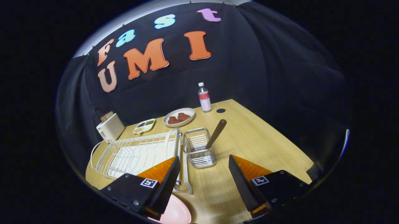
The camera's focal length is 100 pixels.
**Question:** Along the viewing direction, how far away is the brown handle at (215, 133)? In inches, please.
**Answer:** 6.5 inches.

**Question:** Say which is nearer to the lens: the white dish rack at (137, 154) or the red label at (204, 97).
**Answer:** The white dish rack.

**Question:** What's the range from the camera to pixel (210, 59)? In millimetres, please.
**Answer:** 588 millimetres.

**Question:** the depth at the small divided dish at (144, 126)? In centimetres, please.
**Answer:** 54.5 centimetres.

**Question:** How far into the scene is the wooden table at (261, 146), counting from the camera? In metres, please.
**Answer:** 0.253 metres.

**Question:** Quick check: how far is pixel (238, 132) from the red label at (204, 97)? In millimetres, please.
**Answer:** 283 millimetres.

